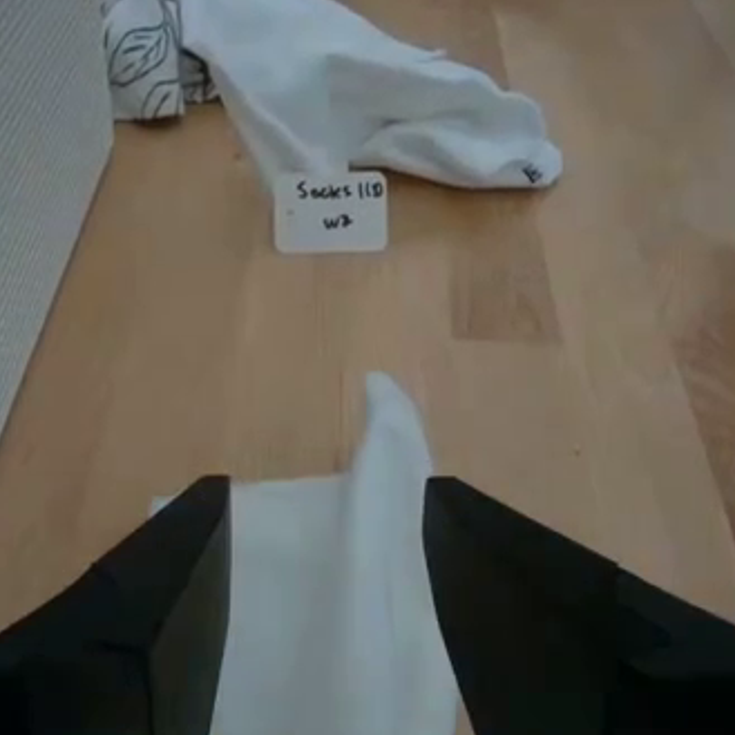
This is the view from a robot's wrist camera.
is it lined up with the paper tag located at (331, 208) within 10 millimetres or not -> No.
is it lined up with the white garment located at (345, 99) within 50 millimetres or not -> No.
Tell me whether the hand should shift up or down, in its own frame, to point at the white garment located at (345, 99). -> up
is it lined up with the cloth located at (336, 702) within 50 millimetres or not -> No.
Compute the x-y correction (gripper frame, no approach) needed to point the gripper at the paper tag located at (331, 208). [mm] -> 18 to the right, 21 up
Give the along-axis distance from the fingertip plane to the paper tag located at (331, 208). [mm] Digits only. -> 229
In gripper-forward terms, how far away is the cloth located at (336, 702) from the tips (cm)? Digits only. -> 5.4
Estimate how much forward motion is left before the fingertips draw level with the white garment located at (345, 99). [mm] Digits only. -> 256
